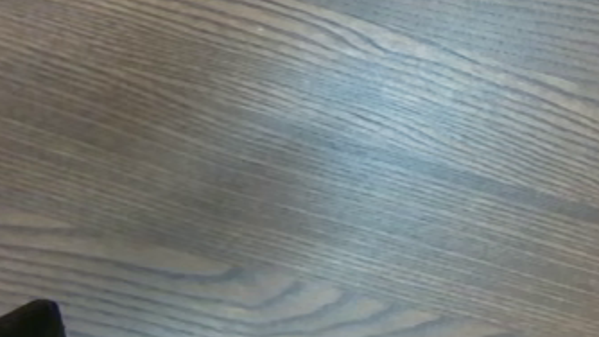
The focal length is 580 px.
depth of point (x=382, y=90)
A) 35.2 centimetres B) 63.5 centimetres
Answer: A)
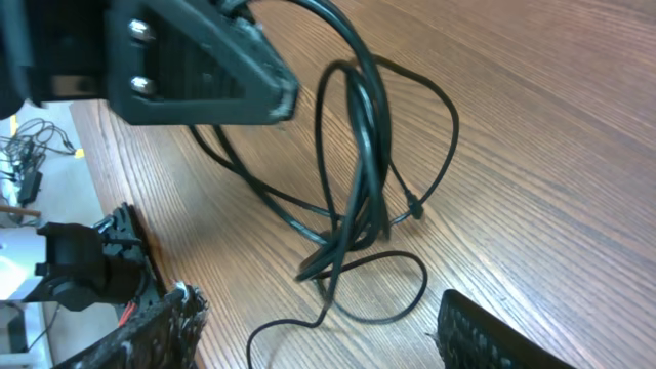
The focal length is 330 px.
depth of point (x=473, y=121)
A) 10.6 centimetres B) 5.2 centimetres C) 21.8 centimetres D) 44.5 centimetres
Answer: D)
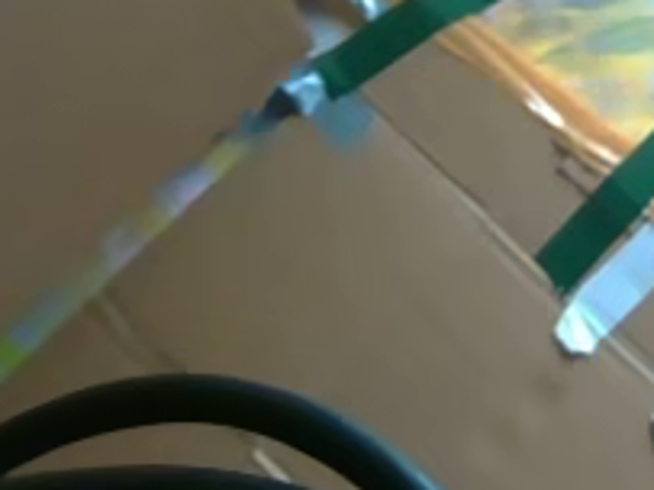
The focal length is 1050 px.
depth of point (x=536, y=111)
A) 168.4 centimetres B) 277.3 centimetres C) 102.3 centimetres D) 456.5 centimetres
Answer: C)
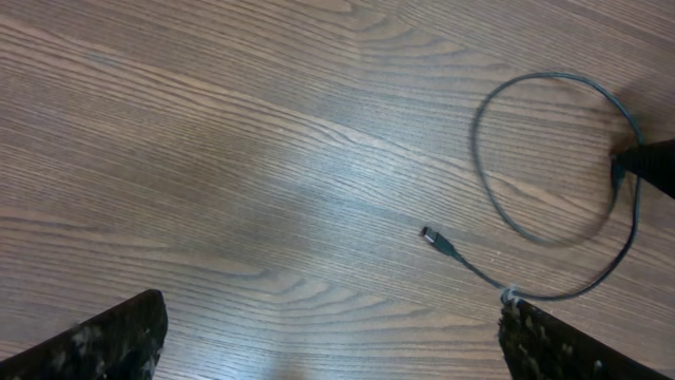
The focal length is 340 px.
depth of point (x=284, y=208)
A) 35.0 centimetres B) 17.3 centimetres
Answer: A)
